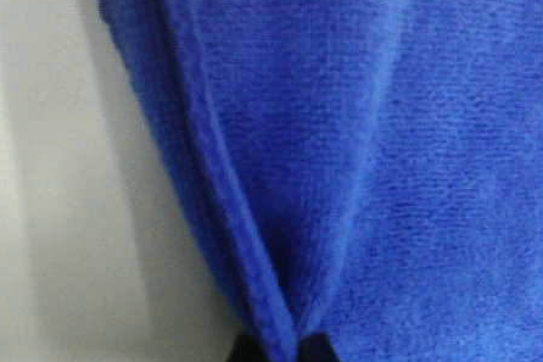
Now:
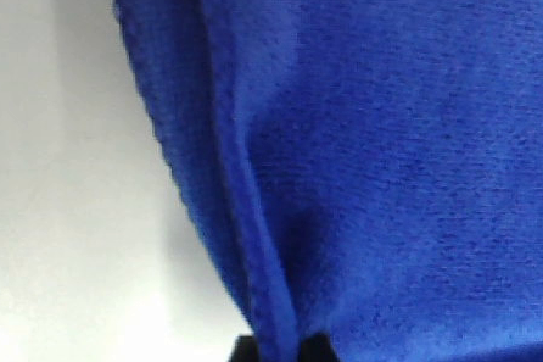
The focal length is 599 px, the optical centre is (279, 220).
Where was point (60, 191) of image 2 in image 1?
out of view
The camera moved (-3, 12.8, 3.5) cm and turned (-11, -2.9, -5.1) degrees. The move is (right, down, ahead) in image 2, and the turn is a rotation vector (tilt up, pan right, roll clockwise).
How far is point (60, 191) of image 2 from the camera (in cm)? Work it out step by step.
Match in image 1: out of view, so can't triangulate
Depth by eye ≈ 12.7 cm
